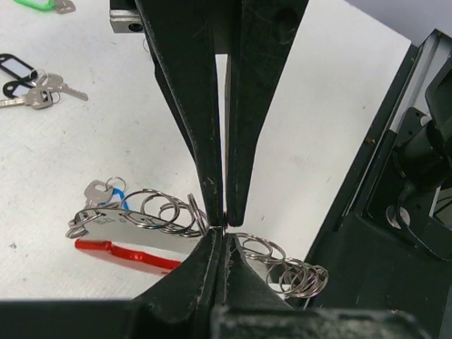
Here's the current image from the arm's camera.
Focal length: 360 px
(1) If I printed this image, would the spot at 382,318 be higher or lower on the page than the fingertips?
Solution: lower
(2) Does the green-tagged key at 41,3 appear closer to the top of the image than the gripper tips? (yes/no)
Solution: yes
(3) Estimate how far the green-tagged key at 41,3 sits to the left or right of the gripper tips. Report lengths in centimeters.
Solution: left: 22.6 cm
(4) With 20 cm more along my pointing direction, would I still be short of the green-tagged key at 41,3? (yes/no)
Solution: yes
